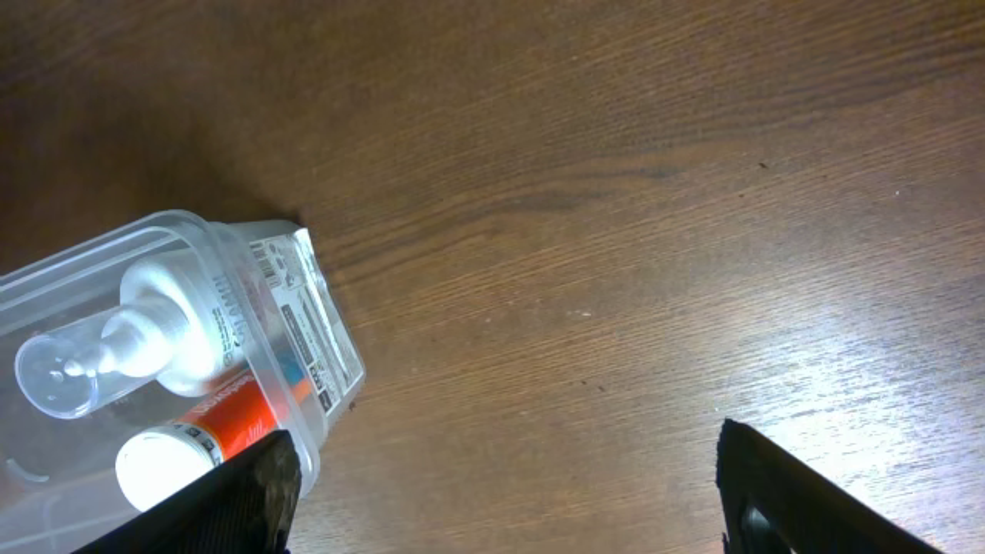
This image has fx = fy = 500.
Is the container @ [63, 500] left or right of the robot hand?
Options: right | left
left

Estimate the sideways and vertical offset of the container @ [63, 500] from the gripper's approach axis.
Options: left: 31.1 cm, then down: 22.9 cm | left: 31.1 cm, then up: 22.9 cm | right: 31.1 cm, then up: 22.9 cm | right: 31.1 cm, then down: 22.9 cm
left: 31.1 cm, then down: 22.9 cm

